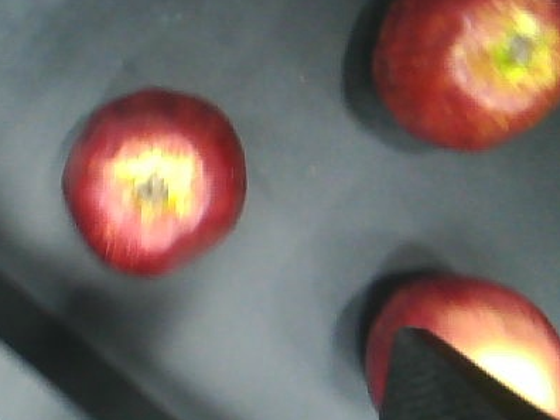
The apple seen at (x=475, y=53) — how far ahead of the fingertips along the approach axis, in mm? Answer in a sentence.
Along the gripper's pointing direction, the apple seen at (x=475, y=53) lies ahead of the fingertips by 162 millimetres.
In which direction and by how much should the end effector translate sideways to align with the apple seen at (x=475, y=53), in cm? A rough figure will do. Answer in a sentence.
For the fingers to line up with the apple seen at (x=475, y=53), the hand should shift 11 centimetres to the right.
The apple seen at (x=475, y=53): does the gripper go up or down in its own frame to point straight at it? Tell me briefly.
It's up in the gripper's frame.
